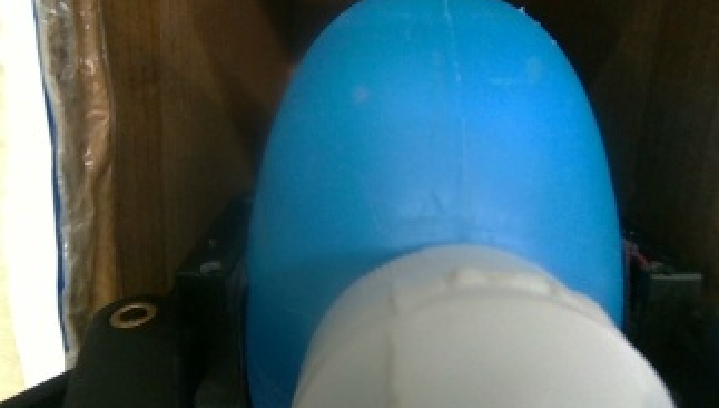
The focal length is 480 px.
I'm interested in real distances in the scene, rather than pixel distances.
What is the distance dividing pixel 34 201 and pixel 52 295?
51mm

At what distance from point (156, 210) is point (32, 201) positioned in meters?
0.216

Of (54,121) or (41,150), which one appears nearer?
(54,121)

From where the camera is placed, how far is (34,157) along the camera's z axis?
0.242 meters

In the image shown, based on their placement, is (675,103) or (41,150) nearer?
(675,103)

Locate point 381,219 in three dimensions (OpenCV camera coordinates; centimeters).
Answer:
(0.3, 0.2, 6.5)

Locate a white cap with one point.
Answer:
(481, 366)

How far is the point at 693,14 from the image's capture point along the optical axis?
0.257 ft

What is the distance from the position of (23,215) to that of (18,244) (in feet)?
0.055

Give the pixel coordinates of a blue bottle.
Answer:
(437, 157)

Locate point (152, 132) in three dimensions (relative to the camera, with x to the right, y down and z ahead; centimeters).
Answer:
(-3.7, -1.3, 8.7)

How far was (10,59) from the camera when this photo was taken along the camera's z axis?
234mm

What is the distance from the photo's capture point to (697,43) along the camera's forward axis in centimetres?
7.7

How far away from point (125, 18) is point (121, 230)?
33mm

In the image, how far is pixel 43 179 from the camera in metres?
0.244

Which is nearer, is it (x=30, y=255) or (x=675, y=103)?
(x=675, y=103)

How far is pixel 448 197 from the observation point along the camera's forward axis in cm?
6.5

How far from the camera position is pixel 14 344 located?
10.61 inches

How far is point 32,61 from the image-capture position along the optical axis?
23.1 centimetres
